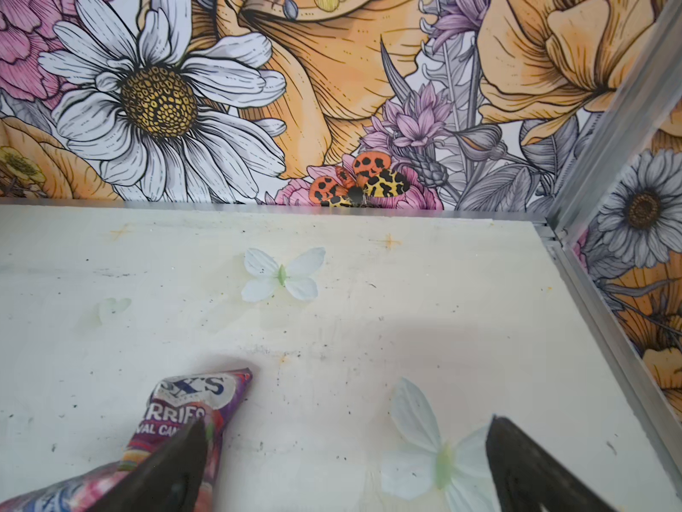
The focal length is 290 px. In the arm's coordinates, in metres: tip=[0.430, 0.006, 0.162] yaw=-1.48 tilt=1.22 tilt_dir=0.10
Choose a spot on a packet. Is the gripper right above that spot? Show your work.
Packet: pixel (203, 397)
Spot straight below the gripper: (349, 502)
Error right in the image ≈ -0.102 m
Error up in the image ≈ 0.050 m
Image right, in the arm's axes = (cos(yaw), sin(yaw)) = (cos(-1.48), sin(-1.48)) = (0.091, -0.996)
Image up, in the arm's axes = (-sin(yaw), cos(yaw)) = (0.996, 0.091)
Move = error right × image right + error up × image up = -0.102 × (0.091, -0.996) + 0.050 × (0.996, 0.091) = (0.041, 0.106) m
Goal = tip + move = (0.430, 0.006) + (0.041, 0.106) = (0.471, 0.112) m
Distance to move = √(0.041² + 0.106²) = 0.114 m
Lined up (within 0.02 m)? 0.114 ≥ 0.02, so no
